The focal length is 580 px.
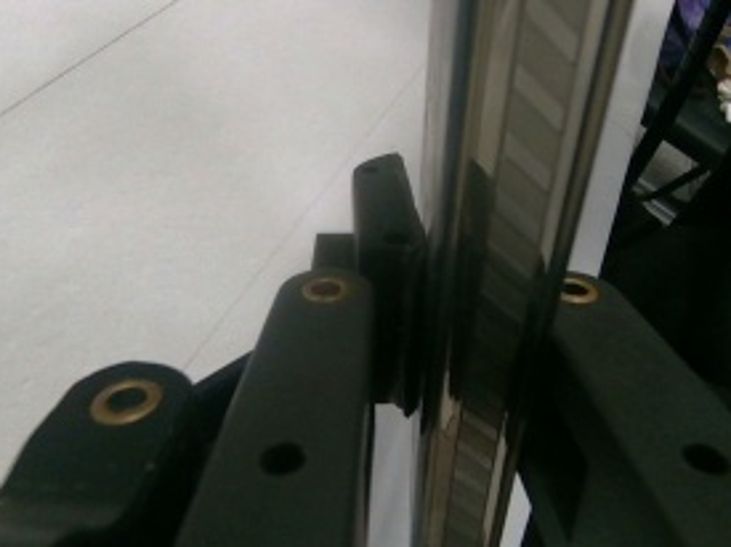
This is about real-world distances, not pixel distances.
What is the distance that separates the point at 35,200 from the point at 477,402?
14.9 cm

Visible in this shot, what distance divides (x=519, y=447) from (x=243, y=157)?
0.493ft

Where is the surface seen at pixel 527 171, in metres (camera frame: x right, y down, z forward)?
(0.016, -0.010, 0.057)

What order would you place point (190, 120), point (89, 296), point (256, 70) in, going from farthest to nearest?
point (256, 70) → point (190, 120) → point (89, 296)

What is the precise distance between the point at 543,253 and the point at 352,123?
0.174m

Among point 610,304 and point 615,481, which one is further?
point 610,304

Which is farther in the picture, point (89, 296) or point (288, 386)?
point (89, 296)

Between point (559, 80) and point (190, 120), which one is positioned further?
point (190, 120)

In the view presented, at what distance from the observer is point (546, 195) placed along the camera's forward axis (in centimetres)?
5.8

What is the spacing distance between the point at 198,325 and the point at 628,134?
234mm

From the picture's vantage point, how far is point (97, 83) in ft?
0.633

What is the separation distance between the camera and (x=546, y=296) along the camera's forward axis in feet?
0.214

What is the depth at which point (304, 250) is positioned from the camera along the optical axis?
190 millimetres

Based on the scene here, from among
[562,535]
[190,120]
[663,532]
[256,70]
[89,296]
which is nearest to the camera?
[663,532]

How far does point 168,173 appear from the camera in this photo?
0.611ft

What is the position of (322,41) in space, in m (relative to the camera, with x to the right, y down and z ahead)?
(-0.018, -0.098, 0.241)

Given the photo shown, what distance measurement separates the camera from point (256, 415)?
0.059m

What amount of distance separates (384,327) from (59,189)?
0.128 metres

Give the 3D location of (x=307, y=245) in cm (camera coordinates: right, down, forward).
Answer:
(-1.9, -0.9, 19.1)

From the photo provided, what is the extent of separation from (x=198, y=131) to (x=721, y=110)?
2.597ft

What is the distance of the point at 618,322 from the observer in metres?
0.073

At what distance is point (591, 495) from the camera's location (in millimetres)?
61

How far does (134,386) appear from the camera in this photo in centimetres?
6.6
